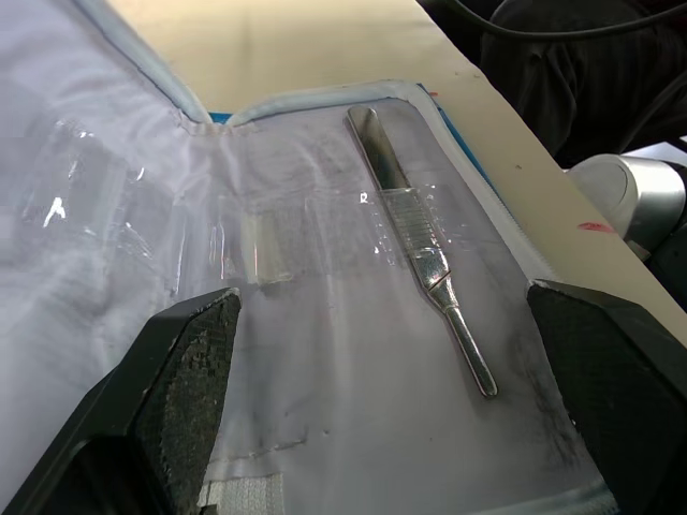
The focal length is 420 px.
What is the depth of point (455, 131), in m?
0.165
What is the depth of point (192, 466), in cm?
6.8
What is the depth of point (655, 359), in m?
0.062
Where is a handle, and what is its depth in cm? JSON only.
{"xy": [485, 381], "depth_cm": 9.3}
